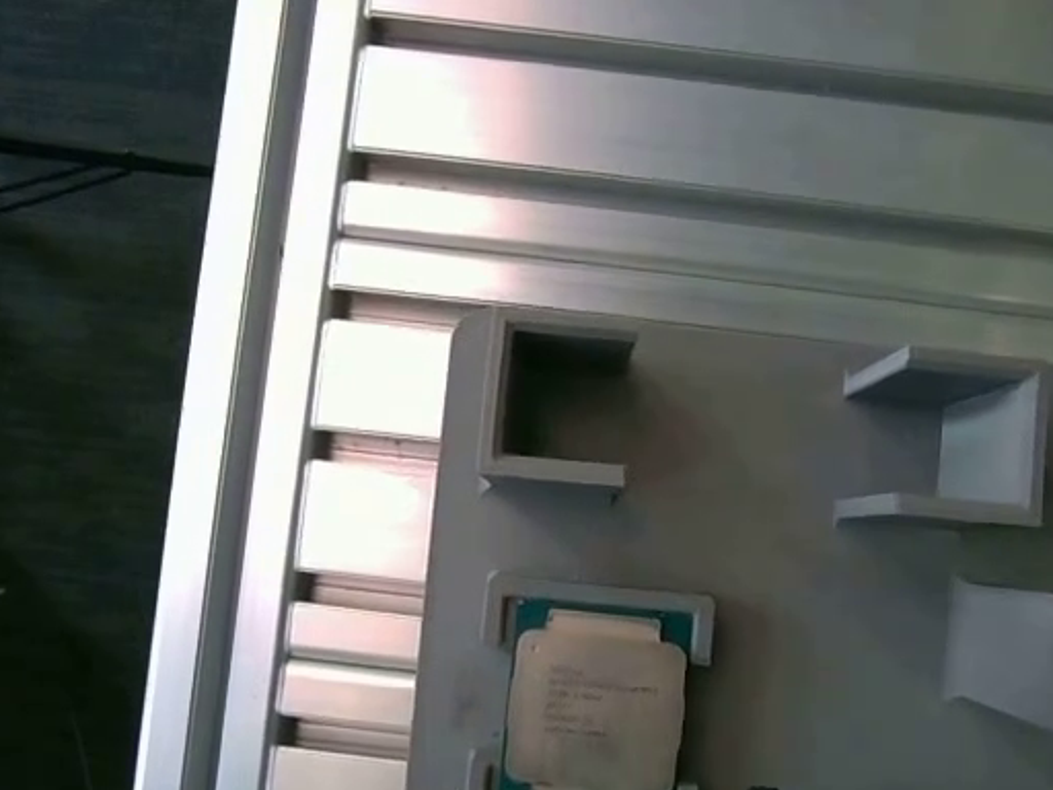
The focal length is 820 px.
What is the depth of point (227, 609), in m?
0.231
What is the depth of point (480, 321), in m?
0.223
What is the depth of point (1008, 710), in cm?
19.3
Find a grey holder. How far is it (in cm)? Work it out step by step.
Position in the image: (990, 398)
Endpoints: (939, 523), (943, 351)
Apparent span = √((943 - 939)² + (523 - 351)²) = 172 px
True span ≈ 3.9 cm
Distance = focal length × true span / apparent span = 820 × 3.9 / 172 = 18.6 cm
